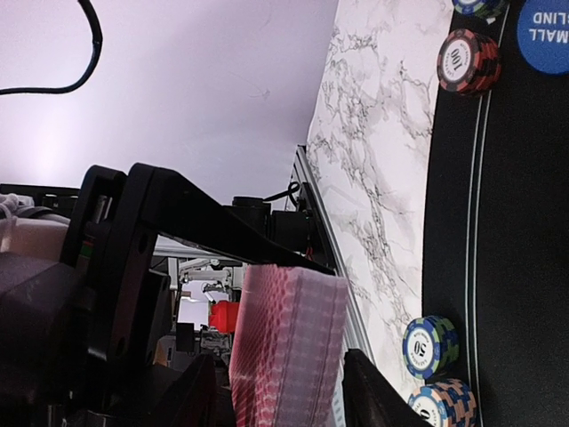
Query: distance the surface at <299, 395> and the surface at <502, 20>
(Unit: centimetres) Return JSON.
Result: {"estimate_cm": 20.2}
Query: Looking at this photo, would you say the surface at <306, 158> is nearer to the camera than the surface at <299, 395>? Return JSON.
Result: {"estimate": false}
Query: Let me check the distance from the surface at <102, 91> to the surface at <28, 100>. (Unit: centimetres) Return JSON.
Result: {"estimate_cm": 20.0}
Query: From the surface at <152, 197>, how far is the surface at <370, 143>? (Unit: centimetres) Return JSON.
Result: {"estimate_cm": 25.7}
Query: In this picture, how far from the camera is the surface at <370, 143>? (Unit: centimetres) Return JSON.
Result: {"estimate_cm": 30.1}
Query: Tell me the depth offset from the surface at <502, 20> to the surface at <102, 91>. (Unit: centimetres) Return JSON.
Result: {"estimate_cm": 39.6}
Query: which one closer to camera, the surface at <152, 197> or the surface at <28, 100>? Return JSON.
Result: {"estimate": "surface at <152, 197>"}
